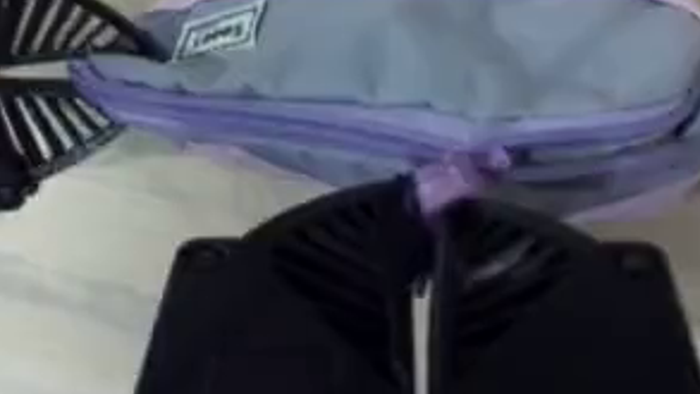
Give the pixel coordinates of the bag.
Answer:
(426, 60)

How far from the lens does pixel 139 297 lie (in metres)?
0.413

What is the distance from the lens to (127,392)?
1.403 feet

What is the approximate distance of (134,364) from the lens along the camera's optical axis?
0.422 meters

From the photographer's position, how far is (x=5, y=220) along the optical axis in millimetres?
437

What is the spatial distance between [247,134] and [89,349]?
216 millimetres

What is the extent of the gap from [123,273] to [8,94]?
0.140 metres

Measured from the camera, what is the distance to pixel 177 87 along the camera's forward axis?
0.271 m

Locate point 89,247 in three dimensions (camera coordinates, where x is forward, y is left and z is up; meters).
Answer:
(0.419, 0.120, -0.023)

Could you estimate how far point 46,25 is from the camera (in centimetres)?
29.8

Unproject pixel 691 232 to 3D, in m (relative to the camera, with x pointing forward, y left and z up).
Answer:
(0.304, -0.121, -0.013)

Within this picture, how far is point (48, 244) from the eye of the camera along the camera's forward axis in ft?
1.407

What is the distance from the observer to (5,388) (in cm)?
45.9
